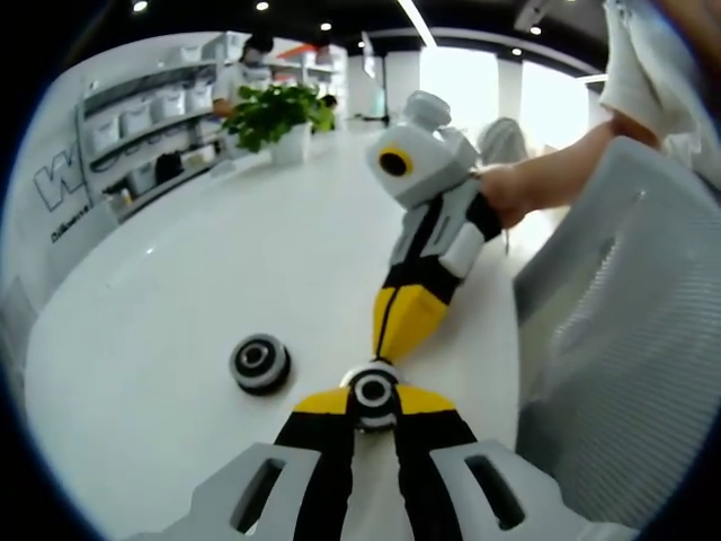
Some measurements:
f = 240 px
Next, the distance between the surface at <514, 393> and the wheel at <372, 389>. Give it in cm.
Straight line: 9.9 cm.

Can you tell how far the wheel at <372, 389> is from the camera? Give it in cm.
The camera is 12.0 cm from the wheel at <372, 389>.

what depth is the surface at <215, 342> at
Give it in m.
About 0.170 m.

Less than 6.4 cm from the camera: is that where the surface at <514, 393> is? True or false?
false

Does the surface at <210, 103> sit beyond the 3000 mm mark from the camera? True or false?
false

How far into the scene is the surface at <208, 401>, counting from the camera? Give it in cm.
Roughly 12.7 cm.

